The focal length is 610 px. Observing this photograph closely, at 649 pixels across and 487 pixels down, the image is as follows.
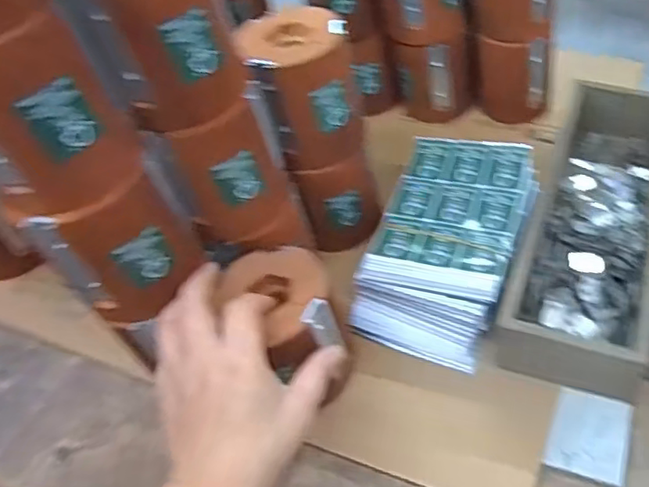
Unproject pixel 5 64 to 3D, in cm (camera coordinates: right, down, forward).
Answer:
(-13.8, -8.3, 30.9)

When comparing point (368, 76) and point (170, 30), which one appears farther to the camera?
point (368, 76)

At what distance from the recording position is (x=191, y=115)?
389 millimetres

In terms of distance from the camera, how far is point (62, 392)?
55.8cm

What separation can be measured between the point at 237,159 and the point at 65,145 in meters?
0.10

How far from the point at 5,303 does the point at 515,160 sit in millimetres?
462

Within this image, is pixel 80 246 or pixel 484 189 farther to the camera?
pixel 484 189

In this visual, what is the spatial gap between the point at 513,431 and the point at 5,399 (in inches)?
15.69

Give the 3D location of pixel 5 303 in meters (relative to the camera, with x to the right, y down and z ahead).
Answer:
(-0.265, 0.047, 0.621)

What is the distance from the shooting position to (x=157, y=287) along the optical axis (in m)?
0.44

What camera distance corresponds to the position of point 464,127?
63.2 cm

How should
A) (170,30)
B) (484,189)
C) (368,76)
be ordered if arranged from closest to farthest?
(170,30)
(484,189)
(368,76)

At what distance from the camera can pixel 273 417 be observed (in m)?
0.36

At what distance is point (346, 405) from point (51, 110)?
276mm

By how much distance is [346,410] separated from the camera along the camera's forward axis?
0.47 m

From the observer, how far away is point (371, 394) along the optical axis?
1.554 feet

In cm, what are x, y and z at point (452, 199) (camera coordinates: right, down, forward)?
(10.7, -3.6, 49.2)

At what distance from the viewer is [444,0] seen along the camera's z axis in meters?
0.54

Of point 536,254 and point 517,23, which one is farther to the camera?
point 517,23

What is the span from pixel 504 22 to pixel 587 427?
0.36m

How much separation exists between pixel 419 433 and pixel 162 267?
8.30 inches

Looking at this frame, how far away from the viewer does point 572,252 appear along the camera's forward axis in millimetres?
463

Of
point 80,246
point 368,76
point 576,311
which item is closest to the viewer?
point 80,246
